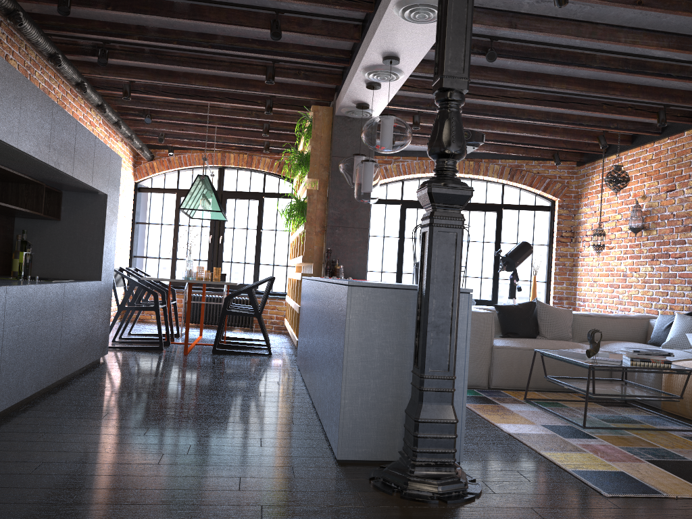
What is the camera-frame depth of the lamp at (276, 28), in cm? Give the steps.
Edges: (276, 12), (276, 41)
Physical span parallel to the image plane ~ 20.3 cm
Span in the image = 41 - 12 = 29 px
Focal length ~ 600 px
Depth = focal length * physical span / span in the image = 600 * 20.3 / 29 = 420.0 cm
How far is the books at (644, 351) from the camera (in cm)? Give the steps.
Edges: (620, 350), (674, 354)
Physical span parallel to the image plane ~ 35.7 cm
Span in the image = sqrt((674 - 620)**2 + (354 - 350)**2) = 54 px
Depth = focal length * physical span / span in the image = 600 * 35.7 / 54 = 396.7 cm
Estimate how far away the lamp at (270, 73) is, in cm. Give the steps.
Edges: (271, 62), (270, 85)
Physical span parallel to the image plane ~ 19.7 cm
Span in the image = sqrt((271 - 270)**2 + (85 - 62)**2) = 23 px
Depth = focal length * physical span / span in the image = 600 * 19.7 / 23 = 513.9 cm
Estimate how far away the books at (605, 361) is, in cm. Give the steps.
Edges: (589, 360), (622, 362)
Physical span parallel to the image plane ~ 21.9 cm
Span in the image = sqrt((622 - 589)**2 + (362 - 360)**2) = 33 px
Depth = focal length * physical span / span in the image = 600 * 21.9 / 33 = 398.2 cm
